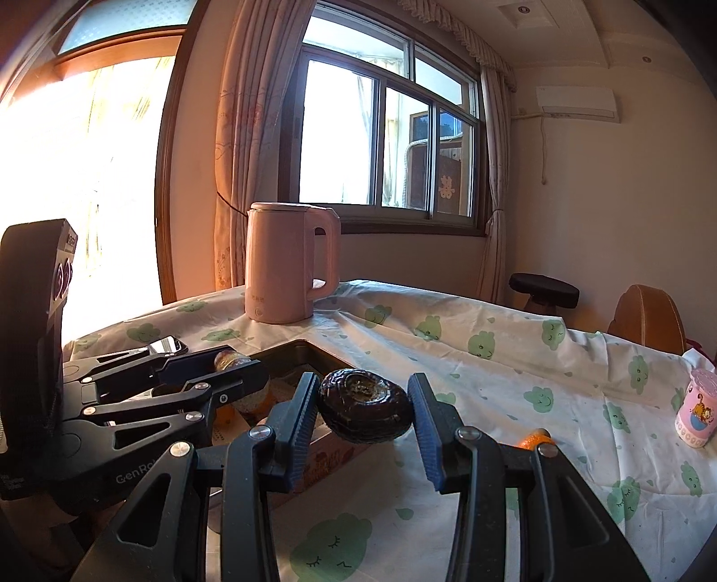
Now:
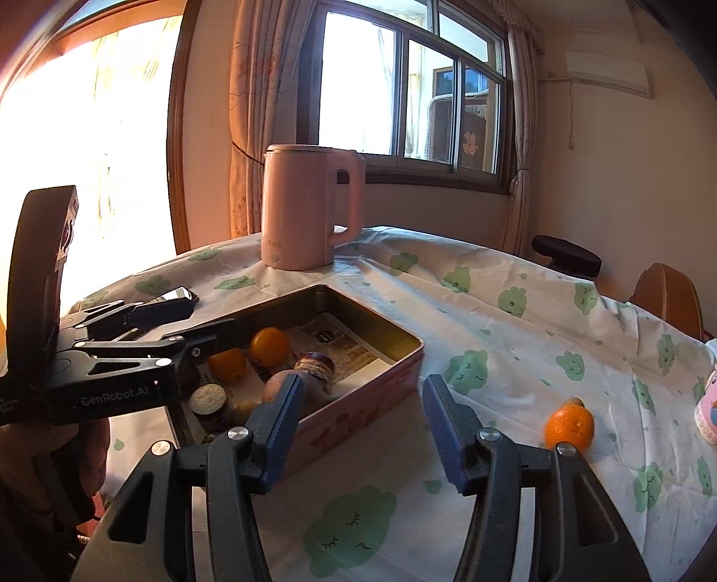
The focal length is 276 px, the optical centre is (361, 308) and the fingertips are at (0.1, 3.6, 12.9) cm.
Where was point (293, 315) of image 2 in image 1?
[276, 367]
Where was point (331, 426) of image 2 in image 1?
[311, 464]
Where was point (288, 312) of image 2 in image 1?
[271, 365]
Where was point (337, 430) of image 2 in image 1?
[317, 468]
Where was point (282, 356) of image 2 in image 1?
[267, 403]
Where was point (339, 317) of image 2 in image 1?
[317, 368]
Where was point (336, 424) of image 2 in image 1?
[315, 462]
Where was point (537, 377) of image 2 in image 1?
[503, 413]
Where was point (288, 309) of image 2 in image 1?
[271, 361]
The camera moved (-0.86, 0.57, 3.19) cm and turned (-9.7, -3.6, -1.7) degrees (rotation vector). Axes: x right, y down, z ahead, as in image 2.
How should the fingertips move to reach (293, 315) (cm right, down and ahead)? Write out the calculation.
In image 1: (276, 367)
Lens distortion: small
With the camera's turn undone = (276, 367) rotated by (9.7, 3.6, 1.7) degrees = (295, 317)
Shift in x = 295 - 293 = 2 px, too small to triangulate
Depth: about 30.2 cm
Right of the camera: about -7.6 cm
Down from the camera: about 0.8 cm
Offset = (right, down, depth) - fingertips = (-7.6, 0.8, 30.2) - (0.1, 3.6, 12.9) = (-7.7, -2.8, 17.3) cm
Between the fingers? no
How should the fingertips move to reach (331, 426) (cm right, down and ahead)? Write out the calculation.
In image 1: (311, 464)
Lens distortion: too large to triangulate
Depth: about 16.6 cm
Right of the camera: about -1.9 cm
Down from the camera: about 7.6 cm
Offset = (right, down, depth) - fingertips = (-1.9, 7.6, 16.6) - (0.1, 3.6, 12.9) = (-2.0, 4.0, 3.7) cm
Between the fingers? no
